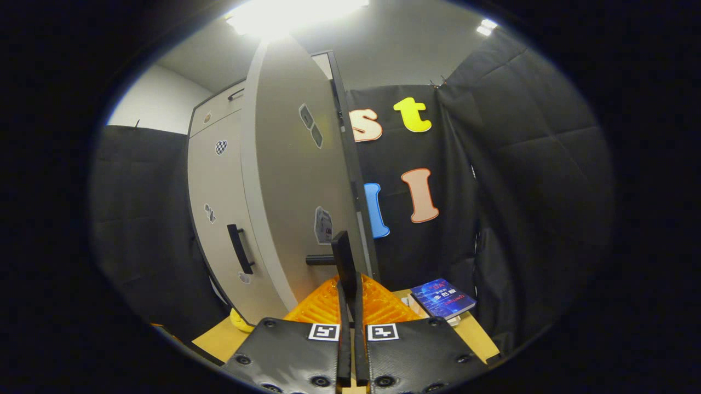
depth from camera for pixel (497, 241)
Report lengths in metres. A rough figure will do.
0.65
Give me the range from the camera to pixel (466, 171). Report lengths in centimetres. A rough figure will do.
80
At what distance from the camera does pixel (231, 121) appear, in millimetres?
346
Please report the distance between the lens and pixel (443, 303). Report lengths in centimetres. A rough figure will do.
48
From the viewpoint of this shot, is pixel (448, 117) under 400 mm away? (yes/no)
no
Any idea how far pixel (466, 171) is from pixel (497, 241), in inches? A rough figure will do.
18
